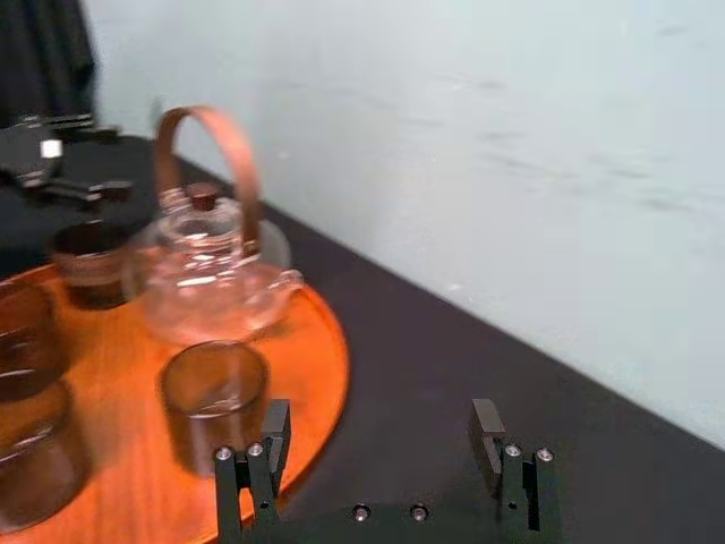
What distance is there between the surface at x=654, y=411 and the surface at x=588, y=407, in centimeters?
6.6 cm
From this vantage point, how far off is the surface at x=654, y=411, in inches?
15.2 in
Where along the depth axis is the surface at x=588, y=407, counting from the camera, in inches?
14.7 in
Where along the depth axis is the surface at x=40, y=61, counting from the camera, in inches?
33.9 in
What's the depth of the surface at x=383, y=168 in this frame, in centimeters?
50.0 cm
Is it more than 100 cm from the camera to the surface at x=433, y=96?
No
